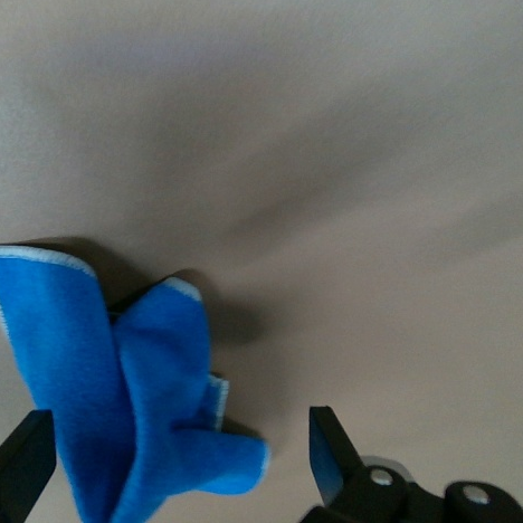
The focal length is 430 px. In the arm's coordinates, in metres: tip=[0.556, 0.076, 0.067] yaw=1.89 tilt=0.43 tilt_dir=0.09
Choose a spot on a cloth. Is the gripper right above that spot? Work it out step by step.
Cloth: pixel (132, 393)
Spot straight below the gripper: (205, 294)
Offset right in the image ≈ -0.032 m
Offset up in the image ≈ -0.029 m
Image right, in the arm's axes = (cos(yaw), sin(yaw)) = (cos(1.89), sin(1.89)) = (-0.314, 0.949)
Image up, in the arm's axes = (-sin(yaw), cos(yaw)) = (-0.949, -0.314)
Move = offset right * image right + offset up * image up = -0.032 * (-0.314, 0.949) + (-0.029) * (-0.949, -0.314) = (0.038, -0.021) m
Target = tip + move = (0.556, 0.076) + (0.038, -0.021) = (0.594, 0.055) m
Length of the move = sqrt(0.038^2 + (-0.021)^2) = 0.043 m
Lined up (within 0.02 m)? 0.043 >= 0.02, so no
